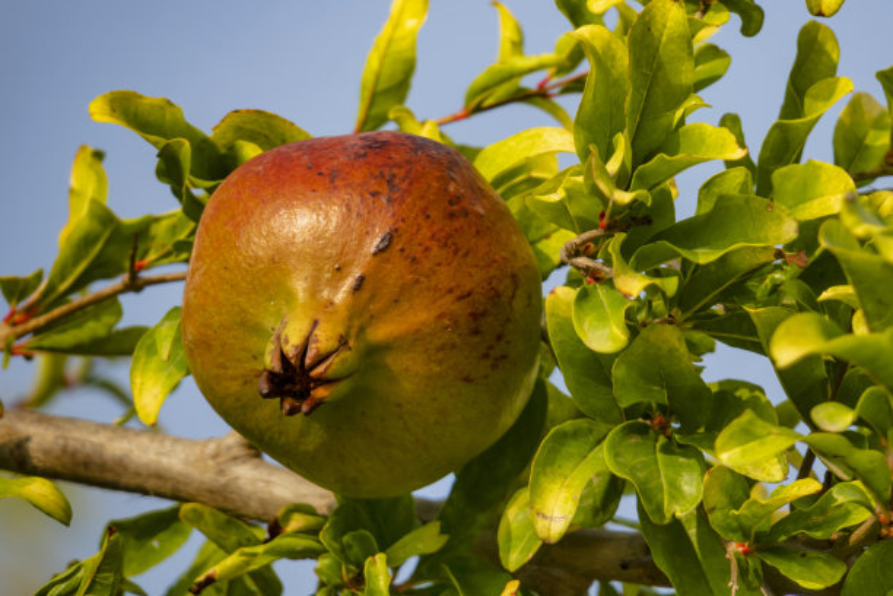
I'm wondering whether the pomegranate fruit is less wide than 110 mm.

yes

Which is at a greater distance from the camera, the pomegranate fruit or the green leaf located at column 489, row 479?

The green leaf is further.

